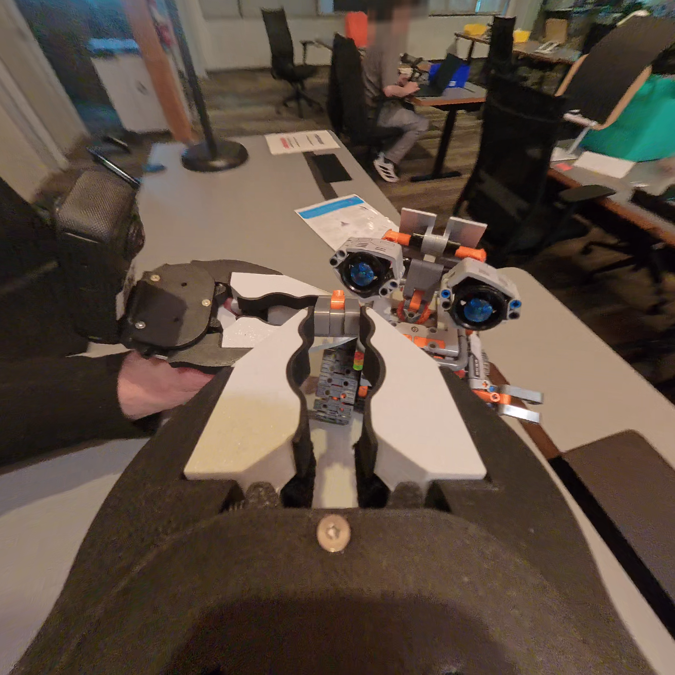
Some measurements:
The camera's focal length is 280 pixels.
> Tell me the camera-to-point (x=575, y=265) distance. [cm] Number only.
202
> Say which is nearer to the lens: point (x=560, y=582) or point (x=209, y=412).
point (x=560, y=582)
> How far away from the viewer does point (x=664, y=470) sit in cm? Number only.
28
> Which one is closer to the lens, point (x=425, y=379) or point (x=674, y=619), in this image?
point (x=425, y=379)
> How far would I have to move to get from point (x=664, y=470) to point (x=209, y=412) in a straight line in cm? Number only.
42
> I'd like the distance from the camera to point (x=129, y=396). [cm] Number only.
22
